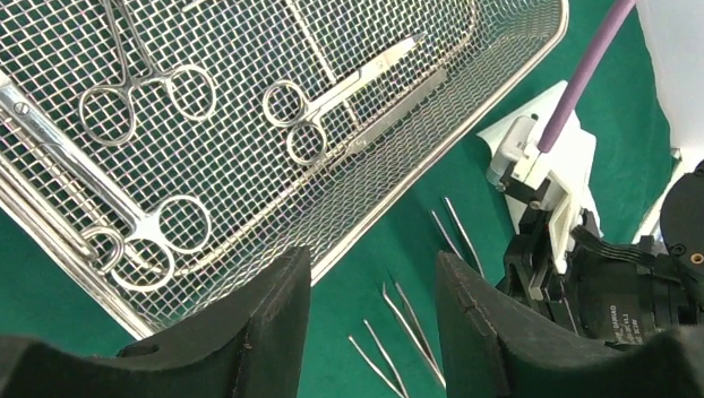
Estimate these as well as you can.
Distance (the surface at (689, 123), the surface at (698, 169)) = 0.519 metres
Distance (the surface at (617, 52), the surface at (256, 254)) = 0.469 metres
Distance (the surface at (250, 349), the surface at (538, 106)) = 0.379 metres
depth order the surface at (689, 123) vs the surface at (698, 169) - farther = The surface at (689, 123)
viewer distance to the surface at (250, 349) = 0.081 metres
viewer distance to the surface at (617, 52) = 0.526 metres
